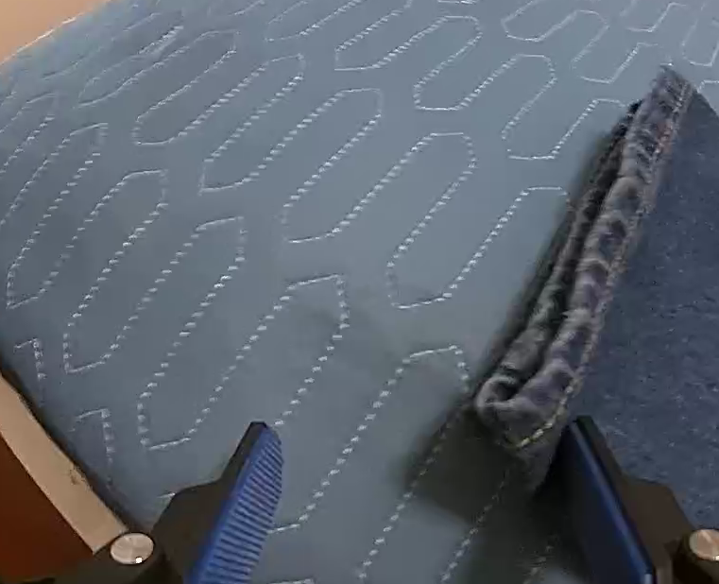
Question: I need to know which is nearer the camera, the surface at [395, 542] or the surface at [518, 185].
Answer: The surface at [395, 542]

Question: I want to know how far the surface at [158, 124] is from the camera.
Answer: About 19.9 cm

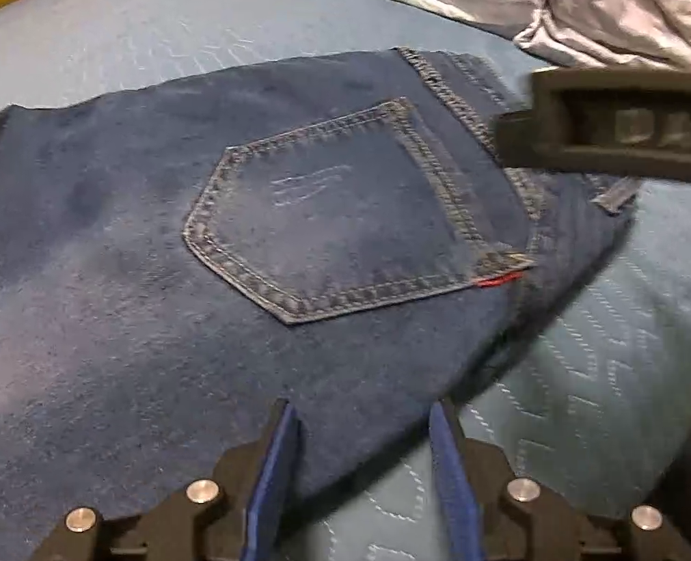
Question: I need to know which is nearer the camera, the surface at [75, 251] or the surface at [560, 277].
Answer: The surface at [75, 251]

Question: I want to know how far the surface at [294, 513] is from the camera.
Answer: About 11.5 cm

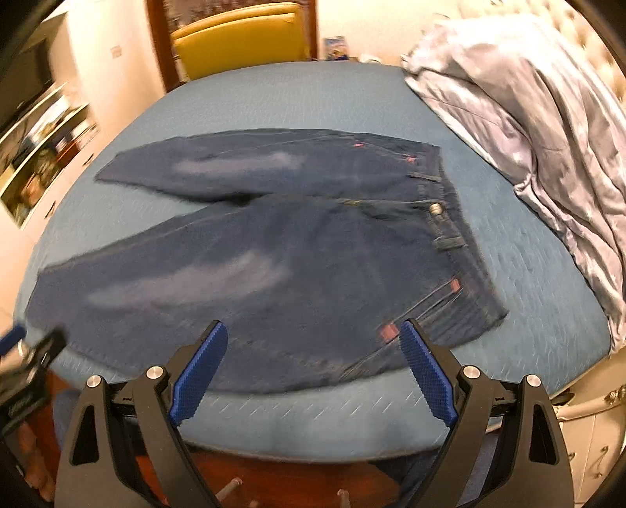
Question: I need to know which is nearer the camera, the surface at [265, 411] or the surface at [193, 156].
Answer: The surface at [265, 411]

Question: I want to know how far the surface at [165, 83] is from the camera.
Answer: About 173.5 cm

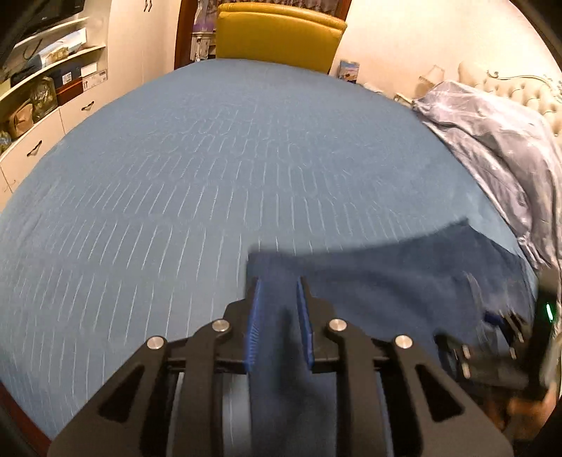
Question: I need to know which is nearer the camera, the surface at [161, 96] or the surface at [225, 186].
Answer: The surface at [225, 186]

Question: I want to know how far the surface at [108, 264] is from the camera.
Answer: About 14.2 cm

